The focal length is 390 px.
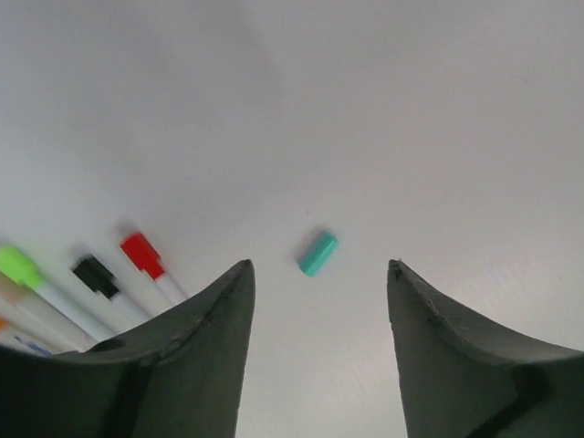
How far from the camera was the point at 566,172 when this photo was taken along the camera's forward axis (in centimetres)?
25.0

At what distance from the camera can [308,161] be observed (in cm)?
26.4

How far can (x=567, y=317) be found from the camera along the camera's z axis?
255 millimetres

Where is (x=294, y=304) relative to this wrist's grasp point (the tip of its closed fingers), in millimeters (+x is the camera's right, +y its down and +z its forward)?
(-9, 40, 122)

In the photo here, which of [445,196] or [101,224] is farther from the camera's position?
[101,224]

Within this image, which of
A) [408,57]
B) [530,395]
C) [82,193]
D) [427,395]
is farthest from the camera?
[82,193]

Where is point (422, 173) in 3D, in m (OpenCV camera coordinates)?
(0.088, -0.031, 0.258)

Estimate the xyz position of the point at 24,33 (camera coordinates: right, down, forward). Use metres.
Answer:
(-0.177, -0.124, 0.275)

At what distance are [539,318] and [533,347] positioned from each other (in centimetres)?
23.7

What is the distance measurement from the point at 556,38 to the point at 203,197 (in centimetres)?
26.0

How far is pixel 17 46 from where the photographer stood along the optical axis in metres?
0.276

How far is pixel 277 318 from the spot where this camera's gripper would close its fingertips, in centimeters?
13.5

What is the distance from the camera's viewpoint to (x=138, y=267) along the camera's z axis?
0.268m

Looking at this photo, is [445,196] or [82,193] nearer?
[445,196]

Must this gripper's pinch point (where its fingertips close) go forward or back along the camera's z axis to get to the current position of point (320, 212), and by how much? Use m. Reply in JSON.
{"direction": "forward", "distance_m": 0.117}

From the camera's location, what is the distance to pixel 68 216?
28.0 centimetres

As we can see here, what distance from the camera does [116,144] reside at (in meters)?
0.274

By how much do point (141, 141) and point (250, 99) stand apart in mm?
79

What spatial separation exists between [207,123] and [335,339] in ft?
0.562

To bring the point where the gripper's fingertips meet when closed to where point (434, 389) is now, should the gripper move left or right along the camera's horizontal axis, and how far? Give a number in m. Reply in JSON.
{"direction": "right", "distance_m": 0.021}

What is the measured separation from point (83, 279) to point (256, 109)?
161mm

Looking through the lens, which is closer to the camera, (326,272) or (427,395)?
(427,395)

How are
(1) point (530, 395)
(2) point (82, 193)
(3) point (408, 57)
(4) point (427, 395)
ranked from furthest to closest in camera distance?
(2) point (82, 193) → (3) point (408, 57) → (4) point (427, 395) → (1) point (530, 395)

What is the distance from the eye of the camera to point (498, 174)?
25.4 cm

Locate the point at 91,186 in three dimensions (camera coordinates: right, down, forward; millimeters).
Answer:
(-135, -22, 277)

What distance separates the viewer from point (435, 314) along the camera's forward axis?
8.8cm

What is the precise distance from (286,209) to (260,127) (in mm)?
58
